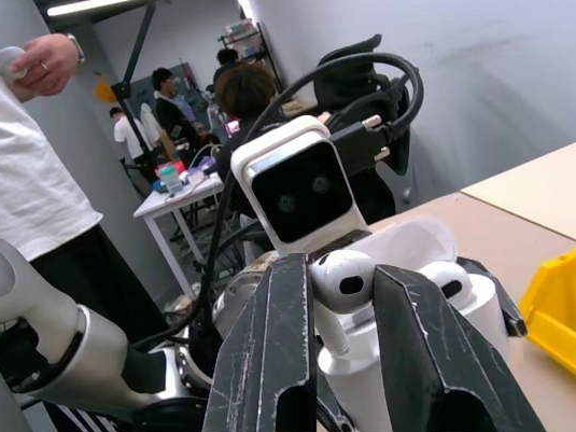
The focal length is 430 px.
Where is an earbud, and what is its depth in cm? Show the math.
Location: (343, 273)
Edges: (342, 250), (342, 312)
Span in pixels = 312 - 250 = 62 px
Actual span ≈ 1.5 cm
Depth = focal length · actual span / span in pixels = 430 · 1.5 / 62 = 10.4 cm
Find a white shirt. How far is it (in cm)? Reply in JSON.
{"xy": [28, 200], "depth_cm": 84.0}
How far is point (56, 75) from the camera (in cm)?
85.4
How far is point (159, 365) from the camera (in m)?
0.339
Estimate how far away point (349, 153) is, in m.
0.202
